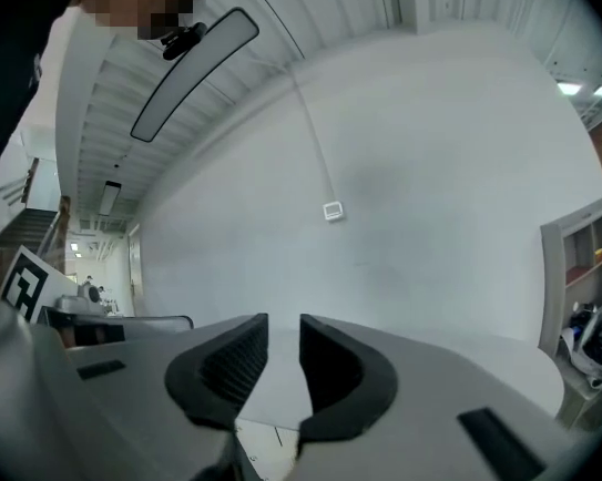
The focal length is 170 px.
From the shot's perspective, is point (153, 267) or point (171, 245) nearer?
point (171, 245)

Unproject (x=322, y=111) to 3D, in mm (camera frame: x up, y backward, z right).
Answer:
(741, -812, 139)

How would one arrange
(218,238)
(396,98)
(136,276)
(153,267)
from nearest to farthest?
(396,98), (218,238), (153,267), (136,276)

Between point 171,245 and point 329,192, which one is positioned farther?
point 171,245

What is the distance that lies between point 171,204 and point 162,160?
26.28 inches

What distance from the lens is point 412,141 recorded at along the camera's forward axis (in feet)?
2.061

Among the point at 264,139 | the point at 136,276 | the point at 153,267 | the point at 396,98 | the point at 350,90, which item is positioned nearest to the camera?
the point at 396,98

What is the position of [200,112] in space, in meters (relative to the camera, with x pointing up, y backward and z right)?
(1.182, -1.118, -0.905)

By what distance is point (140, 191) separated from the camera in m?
1.992

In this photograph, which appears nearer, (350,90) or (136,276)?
(350,90)

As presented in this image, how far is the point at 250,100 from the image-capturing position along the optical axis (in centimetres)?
105.8

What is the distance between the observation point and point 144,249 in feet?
6.462

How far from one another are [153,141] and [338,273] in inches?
86.07

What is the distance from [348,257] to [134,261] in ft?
12.138

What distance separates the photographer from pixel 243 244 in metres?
1.033

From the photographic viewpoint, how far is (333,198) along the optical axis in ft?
2.613

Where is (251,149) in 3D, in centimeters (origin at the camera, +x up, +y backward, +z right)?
(63.8, -102.8, -33.8)

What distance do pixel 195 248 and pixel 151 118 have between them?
1094 mm

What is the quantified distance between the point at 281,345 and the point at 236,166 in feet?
4.017

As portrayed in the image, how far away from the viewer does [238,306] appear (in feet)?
3.421

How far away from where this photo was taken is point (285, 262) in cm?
90.1

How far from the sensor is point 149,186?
197.3 centimetres

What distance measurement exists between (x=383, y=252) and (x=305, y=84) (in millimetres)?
1132
